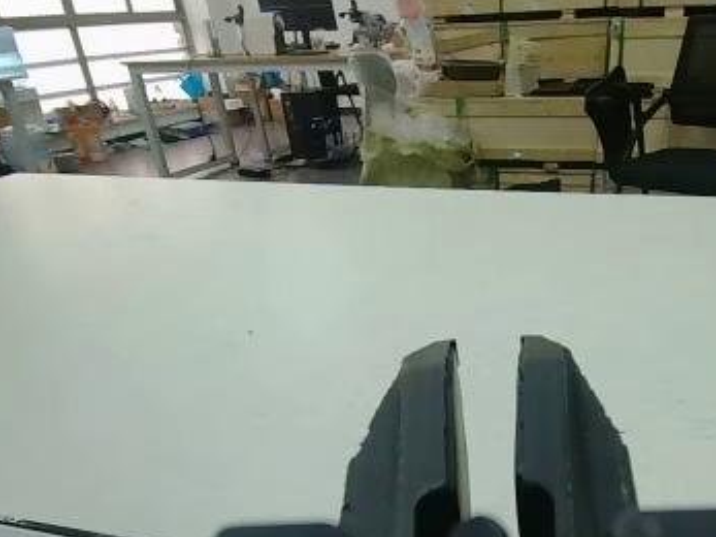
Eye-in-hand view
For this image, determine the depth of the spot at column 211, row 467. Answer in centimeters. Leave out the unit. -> 27.5
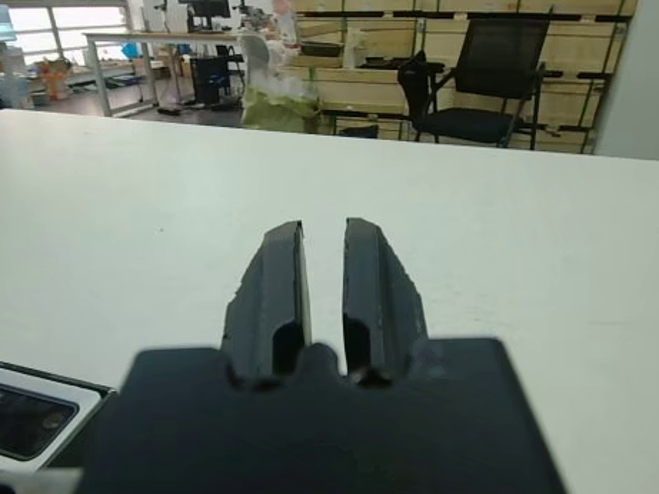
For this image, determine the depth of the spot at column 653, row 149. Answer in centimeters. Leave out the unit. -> 222.4
